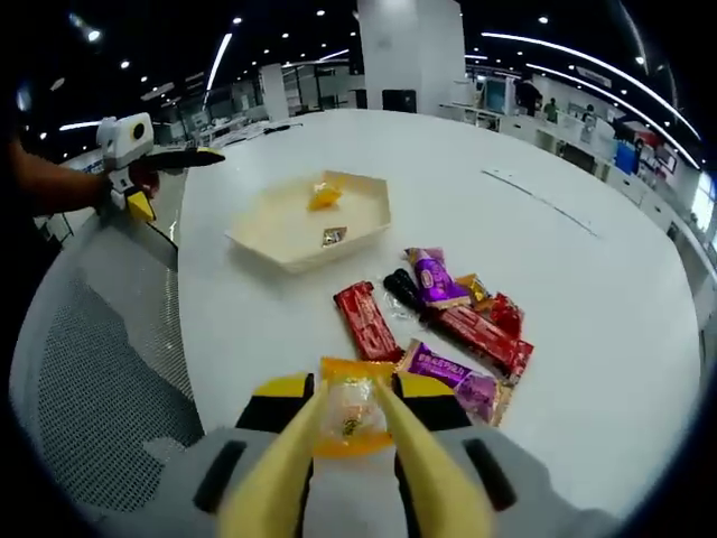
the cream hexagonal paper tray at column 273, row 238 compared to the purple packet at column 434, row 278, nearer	The purple packet.
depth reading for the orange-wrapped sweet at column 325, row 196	12 inches.
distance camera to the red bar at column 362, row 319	7 inches.
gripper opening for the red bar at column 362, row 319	1 inch.
